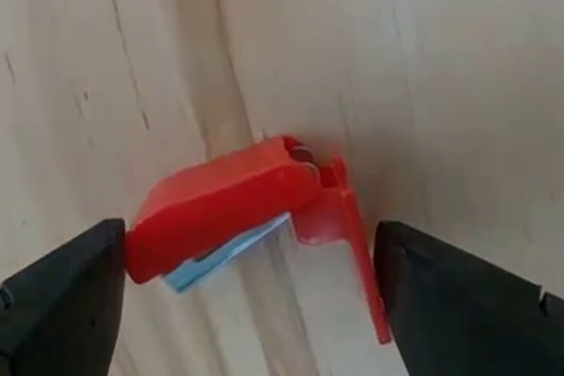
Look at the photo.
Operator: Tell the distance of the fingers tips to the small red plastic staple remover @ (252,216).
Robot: Estimated at 17 millimeters.
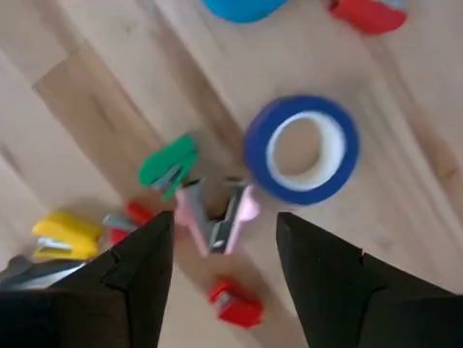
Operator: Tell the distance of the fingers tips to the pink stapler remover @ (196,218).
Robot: Estimated at 82 millimeters.
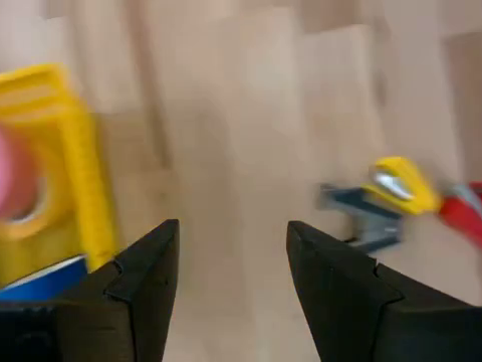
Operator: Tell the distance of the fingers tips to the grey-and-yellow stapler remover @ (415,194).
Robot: Estimated at 130 millimeters.
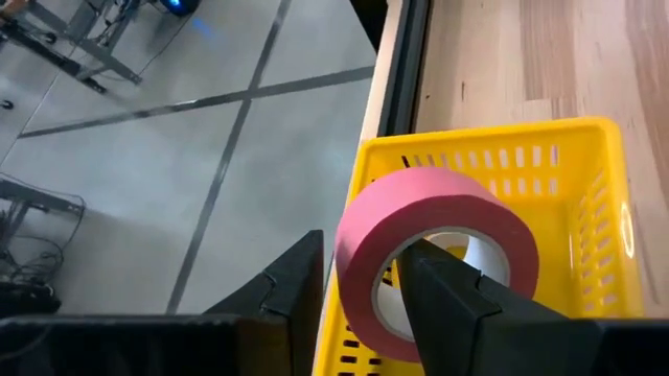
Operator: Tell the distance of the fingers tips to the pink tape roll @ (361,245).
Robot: Estimated at 17 millimeters.
